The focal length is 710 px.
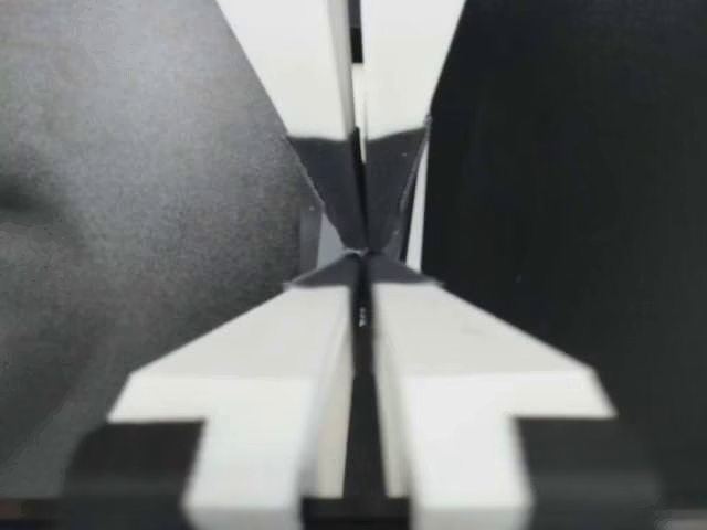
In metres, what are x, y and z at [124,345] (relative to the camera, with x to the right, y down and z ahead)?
(-0.130, 0.040, 0.405)

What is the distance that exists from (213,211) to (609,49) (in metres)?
0.213

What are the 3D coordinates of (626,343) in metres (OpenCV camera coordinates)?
(0.141, 0.035, 0.357)

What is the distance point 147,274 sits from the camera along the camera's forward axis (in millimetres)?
394

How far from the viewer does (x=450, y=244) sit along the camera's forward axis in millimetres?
362

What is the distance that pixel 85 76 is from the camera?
376 mm

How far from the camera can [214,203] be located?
379 millimetres

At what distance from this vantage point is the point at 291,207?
37.2cm

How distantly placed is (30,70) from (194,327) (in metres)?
0.165

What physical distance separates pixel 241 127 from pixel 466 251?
0.438 ft

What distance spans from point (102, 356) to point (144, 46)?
17.5 centimetres

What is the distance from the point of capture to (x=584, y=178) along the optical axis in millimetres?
343

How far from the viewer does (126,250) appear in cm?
39.3

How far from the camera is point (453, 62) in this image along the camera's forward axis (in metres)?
0.341

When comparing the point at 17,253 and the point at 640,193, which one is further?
the point at 17,253

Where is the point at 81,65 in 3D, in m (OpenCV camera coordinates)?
(-0.143, -0.112, 0.375)

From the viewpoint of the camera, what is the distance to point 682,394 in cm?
35.8

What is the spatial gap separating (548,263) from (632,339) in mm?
58

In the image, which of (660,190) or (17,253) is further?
(17,253)

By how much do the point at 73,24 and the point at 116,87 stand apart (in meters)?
0.039
